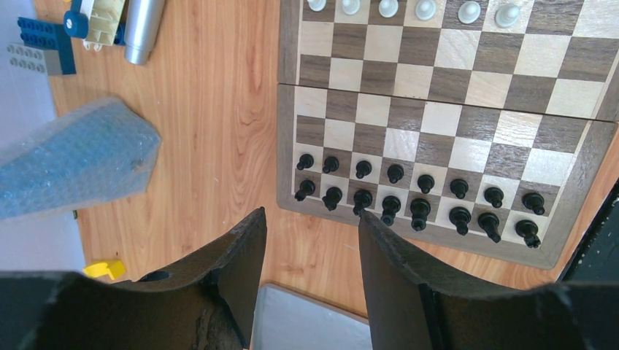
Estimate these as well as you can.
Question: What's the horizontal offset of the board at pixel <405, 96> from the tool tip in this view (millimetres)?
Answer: 82 millimetres to the right or so.

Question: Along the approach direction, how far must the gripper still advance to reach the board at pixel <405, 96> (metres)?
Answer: Around 0.156 metres to go.

